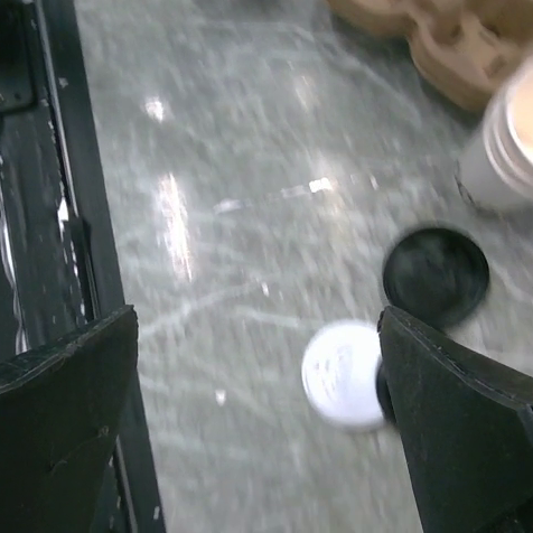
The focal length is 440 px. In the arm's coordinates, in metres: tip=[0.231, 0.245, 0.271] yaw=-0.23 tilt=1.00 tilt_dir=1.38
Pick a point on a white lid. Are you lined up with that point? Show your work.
White lid: pixel (340, 359)
Where the gripper would land if lowered vertically: (287, 316)
Offset right in the image ≈ 0.047 m
Offset up in the image ≈ -0.037 m
Image right, in the arm's axes = (cos(yaw), sin(yaw)) = (cos(-0.23), sin(-0.23)) = (0.974, -0.228)
Image up, in the arm's axes = (-sin(yaw), cos(yaw)) = (0.228, 0.974)
Move = offset right × image right + offset up × image up = 0.047 × (0.974, -0.228) + (-0.037) × (0.228, 0.974) = (0.037, -0.047) m
Target = tip + move = (0.231, 0.245) + (0.037, -0.047) = (0.268, 0.198) m
Distance to move = √(0.037² + (-0.047)²) = 0.060 m
Lined up (within 0.02 m)? 0.060 ≥ 0.02, so no
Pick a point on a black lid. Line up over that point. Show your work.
Black lid: pixel (436, 272)
Where the gripper would land if lowered vertically: (287, 316)
Offset right in the image ≈ 0.134 m
Offset up in the image ≈ 0.039 m
Image right, in the arm's axes = (cos(yaw), sin(yaw)) = (cos(-0.23), sin(-0.23)) = (0.974, -0.228)
Image up, in the arm's axes = (-sin(yaw), cos(yaw)) = (0.228, 0.974)
Move = offset right × image right + offset up × image up = 0.134 × (0.974, -0.228) + 0.039 × (0.228, 0.974) = (0.139, 0.007) m
Target = tip + move = (0.231, 0.245) + (0.139, 0.007) = (0.370, 0.252) m
Distance to move = √(0.139² + 0.007²) = 0.139 m
Lined up already (within 0.02 m)? 0.139 ≥ 0.02, so no
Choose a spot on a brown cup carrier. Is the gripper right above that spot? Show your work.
Brown cup carrier: pixel (470, 40)
Where the gripper would land if lowered vertically: (287, 316)
Offset right in the image ≈ 0.169 m
Offset up in the image ≈ 0.247 m
Image right, in the arm's axes = (cos(yaw), sin(yaw)) = (cos(-0.23), sin(-0.23)) = (0.974, -0.228)
Image up, in the arm's axes = (-sin(yaw), cos(yaw)) = (0.228, 0.974)
Move = offset right × image right + offset up × image up = 0.169 × (0.974, -0.228) + 0.247 × (0.228, 0.974) = (0.221, 0.202) m
Target = tip + move = (0.231, 0.245) + (0.221, 0.202) = (0.452, 0.447) m
Distance to move = √(0.221² + 0.202²) = 0.299 m
Lined up (within 0.02 m)? 0.299 ≥ 0.02, so no
